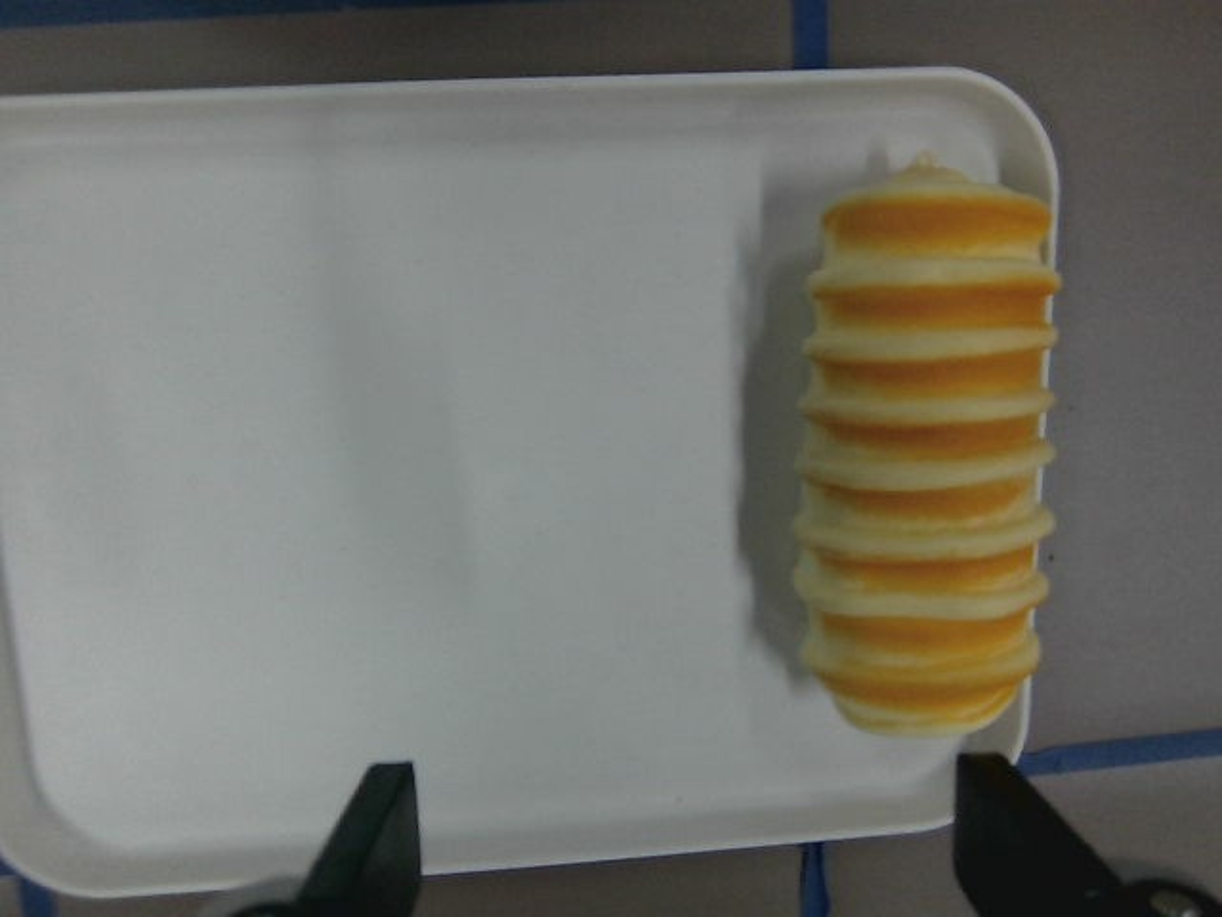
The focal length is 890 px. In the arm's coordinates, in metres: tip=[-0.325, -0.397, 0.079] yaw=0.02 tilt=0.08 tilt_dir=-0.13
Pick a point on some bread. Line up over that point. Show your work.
Bread: at (923, 520)
Spot straight below the gripper: (630, 618)
Offset right in the picture: about 0.067 m
Offset up in the picture: about 0.036 m
Picture right, in the arm's axes = (cos(yaw), sin(yaw)) = (cos(0.02), sin(0.02)) = (1.000, 0.020)
Picture up, in the arm's axes = (-sin(yaw), cos(yaw)) = (-0.020, 1.000)
Move = offset right * picture right + offset up * picture up = 0.067 * (1.000, 0.020) + 0.036 * (-0.020, 1.000) = (0.066, 0.037) m
New position = tip + move = (-0.325, -0.397) + (0.066, 0.037) = (-0.259, -0.360) m
Length of the move = sqrt(0.066^2 + 0.037^2) = 0.076 m
Already lined up (within 0.02 m)? 0.076 >= 0.02, so no
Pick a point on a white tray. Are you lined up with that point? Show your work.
White tray: at (401, 386)
Spot straight below the gripper: (630, 618)
Offset right in the picture: about -0.061 m
Offset up in the picture: about 0.068 m
Picture right, in the arm's axes = (cos(yaw), sin(yaw)) = (cos(0.02), sin(0.02)) = (1.000, 0.020)
Picture up, in the arm's axes = (-sin(yaw), cos(yaw)) = (-0.020, 1.000)
Move = offset right * picture right + offset up * picture up = -0.061 * (1.000, 0.020) + 0.068 * (-0.020, 1.000) = (-0.062, 0.067) m
New position = tip + move = (-0.325, -0.397) + (-0.062, 0.067) = (-0.387, -0.330) m
Length of the move = sqrt((-0.062)^2 + 0.067^2) = 0.091 m
Lined up (within 0.02 m)? 0.091 >= 0.02, so no
